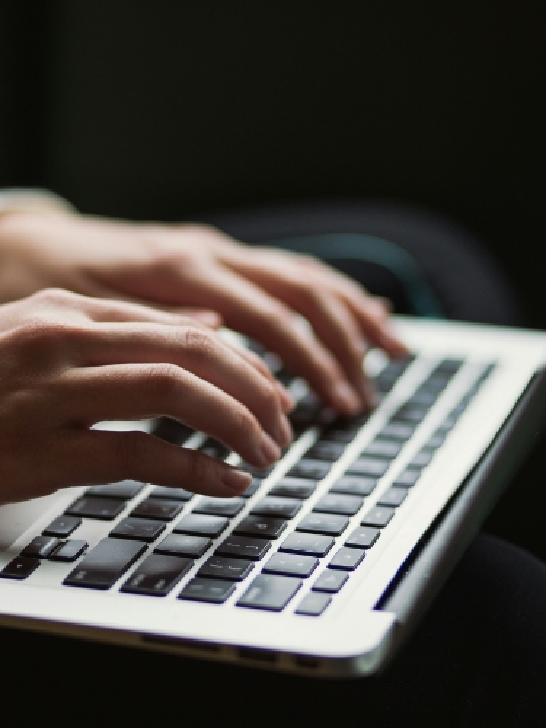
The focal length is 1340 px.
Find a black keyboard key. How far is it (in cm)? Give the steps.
Pixel: (105, 564)
Endpoints: (69, 586), (144, 543)
Apparent span = sqrt((144 - 69)**2 + (586 - 543)**2) = 86 px
True span ~ 3.1 cm
Distance = focal length * true span / apparent span = 1340 * 3.1 / 86 = 48.3 cm
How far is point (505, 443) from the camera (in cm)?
57.8
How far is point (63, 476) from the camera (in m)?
0.504
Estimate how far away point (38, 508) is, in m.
0.525
